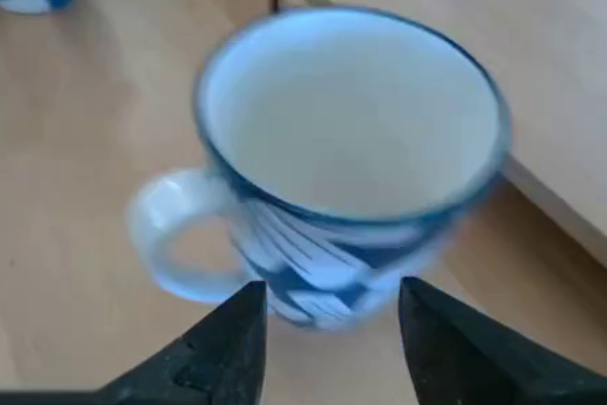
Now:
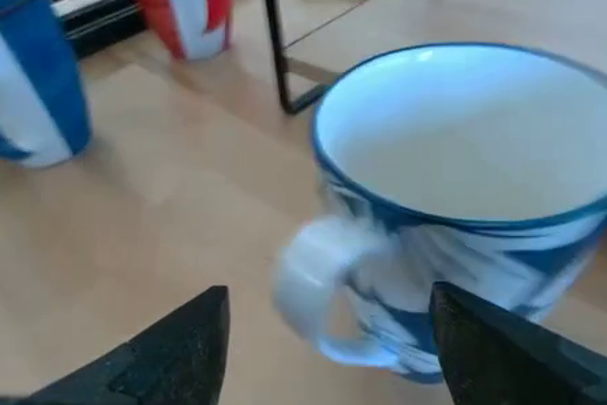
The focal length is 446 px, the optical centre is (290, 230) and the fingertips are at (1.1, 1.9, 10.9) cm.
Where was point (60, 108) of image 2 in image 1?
out of view
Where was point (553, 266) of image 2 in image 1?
[379, 259]
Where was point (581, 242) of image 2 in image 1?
[410, 245]
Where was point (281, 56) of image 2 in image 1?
out of view
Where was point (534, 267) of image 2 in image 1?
[360, 259]
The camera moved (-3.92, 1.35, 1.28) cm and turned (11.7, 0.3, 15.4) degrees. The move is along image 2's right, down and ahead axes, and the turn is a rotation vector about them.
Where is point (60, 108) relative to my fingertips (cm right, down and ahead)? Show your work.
Same point in image 1: out of view, so can't triangulate
Depth by eye: about 28.6 cm
Right of the camera: about -14.9 cm
Down from the camera: about -7.9 cm
From the fingertips = (right, down, depth) - fingertips = (-14.9, -7.9, 28.6) - (1.1, 1.9, 10.9) = (-16.0, -9.8, 17.7) cm
Would the fingertips close on that exact spot? no
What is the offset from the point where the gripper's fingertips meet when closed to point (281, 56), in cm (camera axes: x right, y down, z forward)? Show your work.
Same point in image 1: out of view, so can't triangulate
Depth by eye: about 29.2 cm
Right of the camera = (x - centre x) * depth / focal length = (281 - 290) * 29.2 / 446 = -0.6 cm
Down from the camera = (y - centre y) * depth / focal length = (56 - 230) * 29.2 / 446 = -11.4 cm
From the fingertips = (right, down, depth) - fingertips = (-0.6, -11.4, 29.2) - (1.1, 1.9, 10.9) = (-1.7, -13.3, 18.3) cm
Would the fingertips close on that exact spot? no
